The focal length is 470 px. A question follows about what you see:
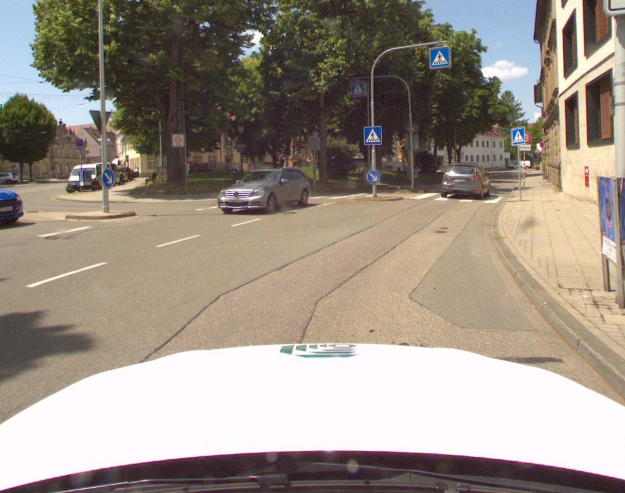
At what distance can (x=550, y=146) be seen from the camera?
107 ft

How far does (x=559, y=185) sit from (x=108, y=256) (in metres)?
20.7

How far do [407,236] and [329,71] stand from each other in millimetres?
16002

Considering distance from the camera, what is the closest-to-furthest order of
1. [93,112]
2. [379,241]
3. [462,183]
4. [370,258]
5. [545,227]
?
[370,258] < [379,241] < [545,227] < [93,112] < [462,183]

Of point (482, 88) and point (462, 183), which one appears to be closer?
point (462, 183)

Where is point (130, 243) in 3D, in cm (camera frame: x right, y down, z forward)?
(-357, -8, 932)

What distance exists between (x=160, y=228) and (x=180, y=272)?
16.5 feet

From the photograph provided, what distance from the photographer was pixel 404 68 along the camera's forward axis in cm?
2694

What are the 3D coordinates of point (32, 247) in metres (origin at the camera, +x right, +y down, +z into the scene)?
(-5.27, -0.01, 8.96)

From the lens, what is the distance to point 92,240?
1000cm

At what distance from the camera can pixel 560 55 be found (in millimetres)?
20530

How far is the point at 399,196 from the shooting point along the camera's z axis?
20.0 meters

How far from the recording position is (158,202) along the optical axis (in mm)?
20389

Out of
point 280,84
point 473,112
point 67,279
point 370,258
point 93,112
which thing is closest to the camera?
point 67,279

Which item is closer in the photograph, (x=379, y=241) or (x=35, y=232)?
(x=379, y=241)

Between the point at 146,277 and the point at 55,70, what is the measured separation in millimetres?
21785

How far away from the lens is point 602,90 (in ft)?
46.6

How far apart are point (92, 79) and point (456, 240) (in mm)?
21669

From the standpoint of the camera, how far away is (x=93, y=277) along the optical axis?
6.54m

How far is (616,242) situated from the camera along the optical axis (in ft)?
15.3

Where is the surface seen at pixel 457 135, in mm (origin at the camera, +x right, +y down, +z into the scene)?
(20403, -15407, 64241)

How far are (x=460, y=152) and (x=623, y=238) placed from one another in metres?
70.2

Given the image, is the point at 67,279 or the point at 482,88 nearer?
the point at 67,279
